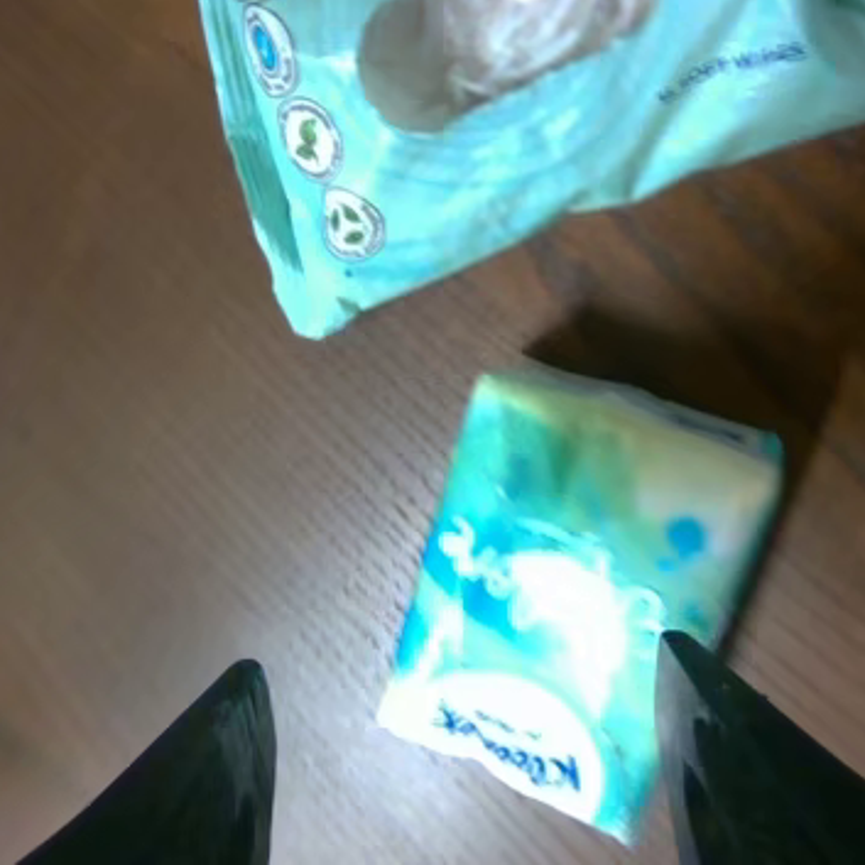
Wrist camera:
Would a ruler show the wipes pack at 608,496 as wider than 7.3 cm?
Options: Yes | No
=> No
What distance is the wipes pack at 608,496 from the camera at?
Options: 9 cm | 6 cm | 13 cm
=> 13 cm
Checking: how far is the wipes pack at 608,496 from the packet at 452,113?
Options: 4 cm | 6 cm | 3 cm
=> 6 cm
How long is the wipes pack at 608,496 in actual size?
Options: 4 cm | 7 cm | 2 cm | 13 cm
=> 7 cm
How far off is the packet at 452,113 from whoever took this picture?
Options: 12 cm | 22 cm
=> 12 cm
